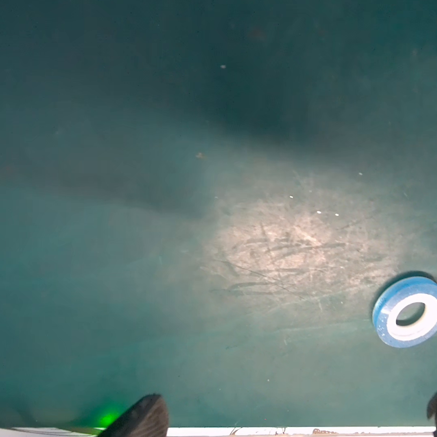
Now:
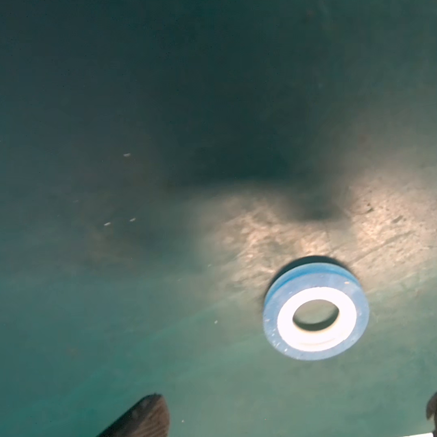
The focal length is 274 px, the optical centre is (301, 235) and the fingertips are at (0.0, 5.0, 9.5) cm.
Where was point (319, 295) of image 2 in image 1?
[423, 300]
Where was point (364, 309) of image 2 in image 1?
out of view
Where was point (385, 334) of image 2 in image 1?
out of view
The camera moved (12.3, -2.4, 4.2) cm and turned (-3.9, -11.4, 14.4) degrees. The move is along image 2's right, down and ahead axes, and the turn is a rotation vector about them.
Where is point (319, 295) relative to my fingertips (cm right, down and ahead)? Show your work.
Same point in image 1: (423, 300)
Lens distortion: small
With the camera's turn undone = (423, 300) rotated by (3.9, 11.4, -14.4) degrees = (505, 244)
Parallax in x = 505 − 319 = 186 px
Pixels from centre = 505 − 301 = 204 px
Depth = (focal length × move right − pixels from centre × move ahead) / parallax = (274 × 12.3 − 204 × 4.2) / 186 = (3370.2 − 856.8) / 186 = 2513.4 / 186 = 13.5 cm
Right of the camera ≈ 0.9 cm
Down from the camera ≈ 2.8 cm
From the fingertips = (right, down, depth) − fingertips = (0.9, 2.8, 13.5) − (0.0, 5.0, 9.5) = (0.9, -2.2, 4.0) cm
Would closing now pinch that exact spot? no
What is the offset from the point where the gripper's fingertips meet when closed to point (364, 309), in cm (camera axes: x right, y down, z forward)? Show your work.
Same point in image 1: out of view, so can't triangulate
Estimated depth ≈ 14.2 cm
Right of the camera ≈ 3.3 cm
Down from the camera ≈ 3.6 cm
From the fingertips = (right, down, depth) − fingertips = (3.3, 3.6, 14.2) − (0.0, 5.0, 9.5) = (3.3, -1.4, 4.7) cm
Would closing now pinch that exact spot? no
